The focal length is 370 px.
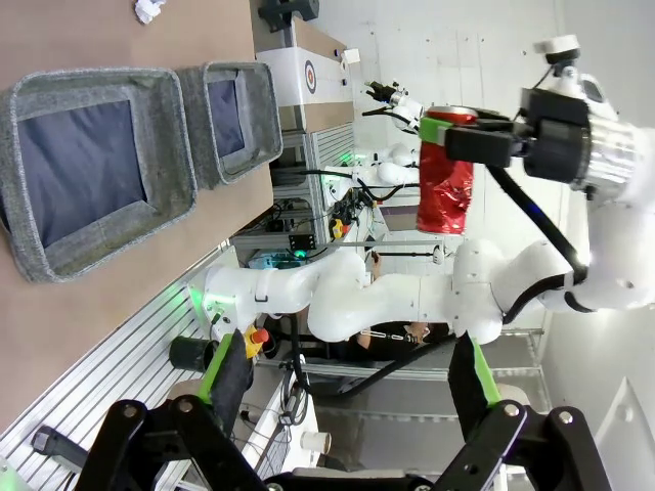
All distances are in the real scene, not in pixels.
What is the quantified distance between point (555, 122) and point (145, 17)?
62.4 centimetres

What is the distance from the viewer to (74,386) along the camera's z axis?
47.2 cm

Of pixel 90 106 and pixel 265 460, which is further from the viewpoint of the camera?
pixel 265 460

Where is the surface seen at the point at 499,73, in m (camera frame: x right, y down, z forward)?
(1.359, -1.368, 2.365)

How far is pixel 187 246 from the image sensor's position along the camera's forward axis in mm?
683

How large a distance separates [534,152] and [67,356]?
60.6 centimetres

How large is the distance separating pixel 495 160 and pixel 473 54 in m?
2.699

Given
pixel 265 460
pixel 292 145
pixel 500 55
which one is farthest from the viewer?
pixel 500 55

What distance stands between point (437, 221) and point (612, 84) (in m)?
2.501

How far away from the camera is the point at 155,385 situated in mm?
671

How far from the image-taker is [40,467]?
0.351 m

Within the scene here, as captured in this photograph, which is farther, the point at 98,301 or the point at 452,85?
the point at 452,85

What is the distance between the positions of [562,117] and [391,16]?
8.860 feet

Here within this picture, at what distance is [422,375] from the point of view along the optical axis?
8.386 feet

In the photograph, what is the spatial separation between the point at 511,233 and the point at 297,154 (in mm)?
2033

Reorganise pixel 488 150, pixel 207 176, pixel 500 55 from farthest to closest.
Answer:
pixel 500 55 > pixel 207 176 > pixel 488 150

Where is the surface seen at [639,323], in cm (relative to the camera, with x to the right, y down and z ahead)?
(187.9, 41.6, 158.5)

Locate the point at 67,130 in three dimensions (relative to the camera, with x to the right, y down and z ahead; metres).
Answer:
(-0.346, -0.167, 0.404)

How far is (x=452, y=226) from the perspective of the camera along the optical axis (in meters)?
0.350

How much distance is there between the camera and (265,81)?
30.30 inches

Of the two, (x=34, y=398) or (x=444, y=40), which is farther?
(x=444, y=40)

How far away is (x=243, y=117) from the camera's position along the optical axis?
80.6cm

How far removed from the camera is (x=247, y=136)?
0.825 metres
